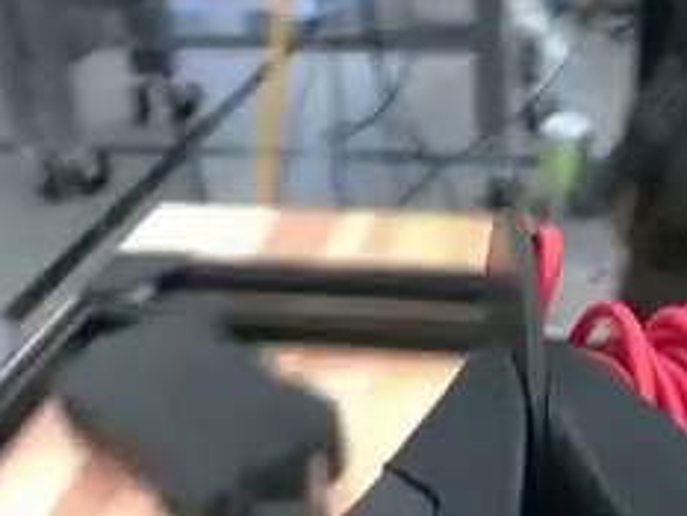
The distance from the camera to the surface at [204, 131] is 289.8 cm.
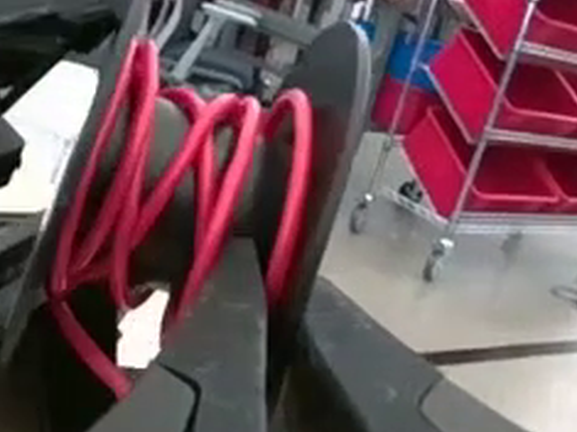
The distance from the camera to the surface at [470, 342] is 263.8 cm.
